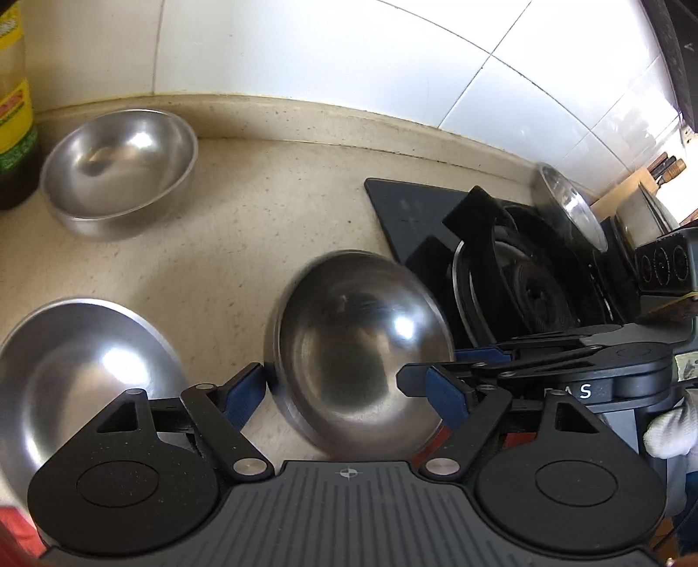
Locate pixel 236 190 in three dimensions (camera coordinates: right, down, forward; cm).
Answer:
(-9.3, -8.7, 25.1)

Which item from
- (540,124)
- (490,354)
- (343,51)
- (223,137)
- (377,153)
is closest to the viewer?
(490,354)

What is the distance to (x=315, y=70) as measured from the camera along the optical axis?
0.827 feet

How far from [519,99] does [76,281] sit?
51.6cm

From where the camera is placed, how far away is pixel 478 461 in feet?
0.21

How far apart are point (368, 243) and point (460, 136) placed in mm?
241

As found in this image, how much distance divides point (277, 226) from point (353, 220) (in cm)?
7.1

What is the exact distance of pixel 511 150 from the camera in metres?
0.44

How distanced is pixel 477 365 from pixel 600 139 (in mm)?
639

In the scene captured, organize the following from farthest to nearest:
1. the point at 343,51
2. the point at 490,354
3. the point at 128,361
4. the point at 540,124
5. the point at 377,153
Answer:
1. the point at 540,124
2. the point at 377,153
3. the point at 343,51
4. the point at 490,354
5. the point at 128,361

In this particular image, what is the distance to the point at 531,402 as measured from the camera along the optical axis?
0.278 ft

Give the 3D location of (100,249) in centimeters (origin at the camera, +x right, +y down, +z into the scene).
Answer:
(-17.6, -3.3, 18.1)

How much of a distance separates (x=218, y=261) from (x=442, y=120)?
0.32 meters

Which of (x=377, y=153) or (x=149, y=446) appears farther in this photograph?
(x=377, y=153)

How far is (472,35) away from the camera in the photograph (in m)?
0.24

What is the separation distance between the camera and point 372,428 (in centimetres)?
15.7

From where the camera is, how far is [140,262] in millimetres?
191

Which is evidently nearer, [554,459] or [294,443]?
[554,459]

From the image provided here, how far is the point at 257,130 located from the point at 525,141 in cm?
40.7

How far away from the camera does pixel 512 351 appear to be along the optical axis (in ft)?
0.60

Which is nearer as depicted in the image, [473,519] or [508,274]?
[473,519]

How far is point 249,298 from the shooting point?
0.21 m

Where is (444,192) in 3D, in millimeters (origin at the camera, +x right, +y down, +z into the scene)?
(114, -122, 361)
